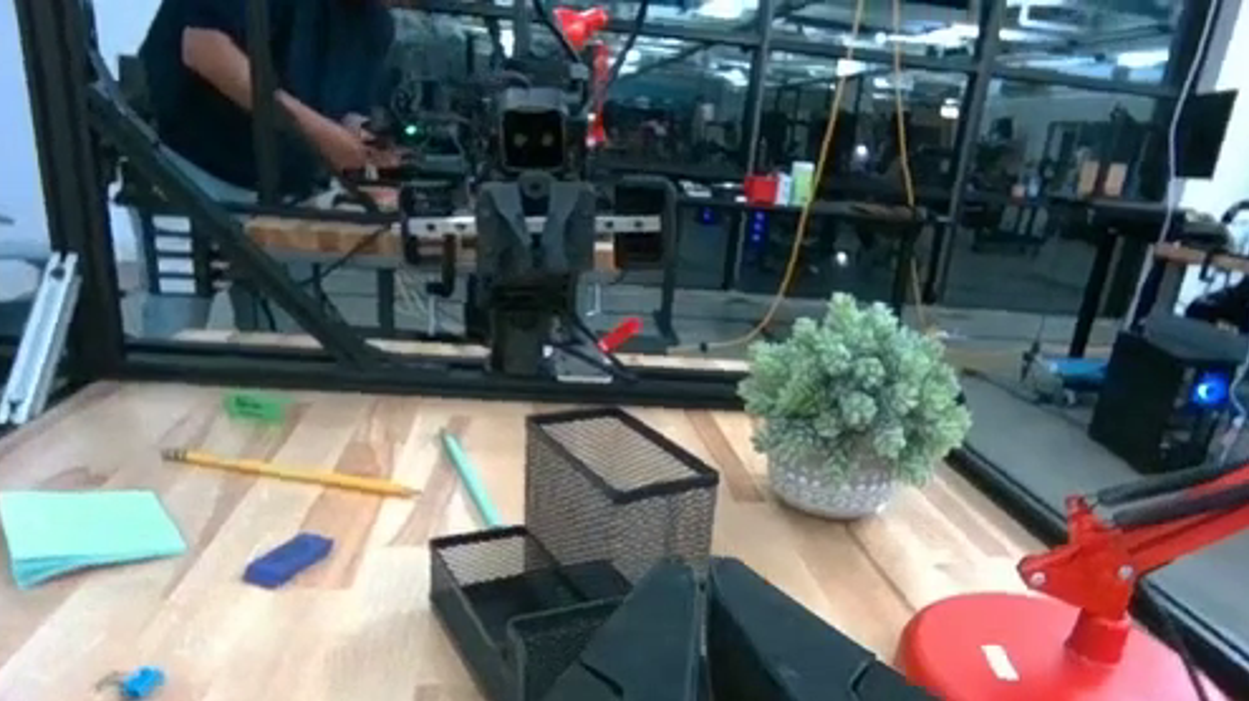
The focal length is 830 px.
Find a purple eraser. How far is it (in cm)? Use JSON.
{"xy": [271, 571], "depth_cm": 44.4}
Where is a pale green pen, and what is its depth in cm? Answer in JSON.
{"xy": [450, 442], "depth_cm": 64.1}
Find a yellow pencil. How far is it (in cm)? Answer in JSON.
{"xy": [321, 477], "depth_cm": 56.1}
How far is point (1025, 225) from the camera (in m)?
4.544
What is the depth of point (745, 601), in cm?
9.1
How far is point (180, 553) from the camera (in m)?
0.456
